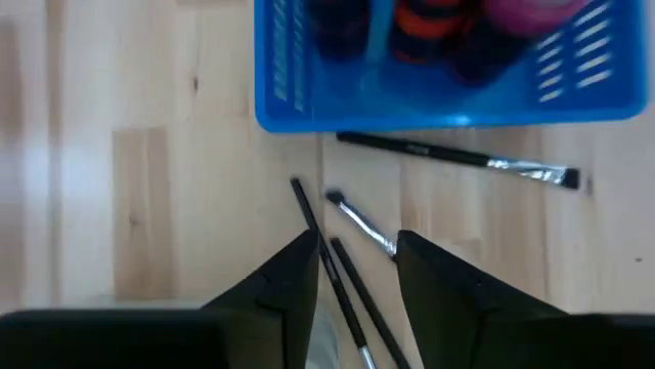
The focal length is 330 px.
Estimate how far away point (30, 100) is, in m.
0.214
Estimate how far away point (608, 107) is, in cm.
13.4
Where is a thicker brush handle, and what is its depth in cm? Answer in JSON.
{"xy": [396, 145], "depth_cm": 18.8}
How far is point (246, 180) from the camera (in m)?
0.199
